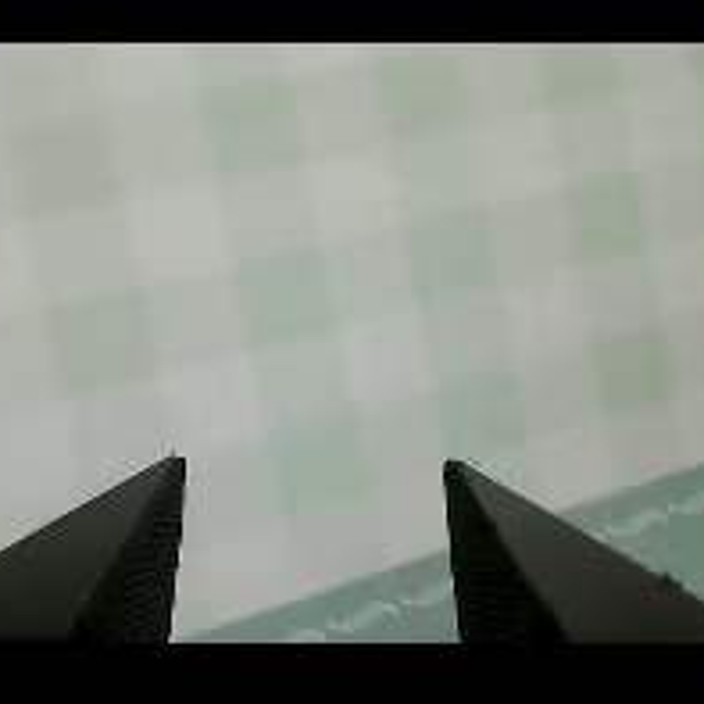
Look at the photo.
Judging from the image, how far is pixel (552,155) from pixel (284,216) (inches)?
5in
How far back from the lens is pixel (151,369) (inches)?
14in
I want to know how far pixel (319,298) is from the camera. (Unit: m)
0.37m
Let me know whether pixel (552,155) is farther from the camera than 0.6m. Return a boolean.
False
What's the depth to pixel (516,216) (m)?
0.40m
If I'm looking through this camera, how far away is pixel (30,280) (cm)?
34cm
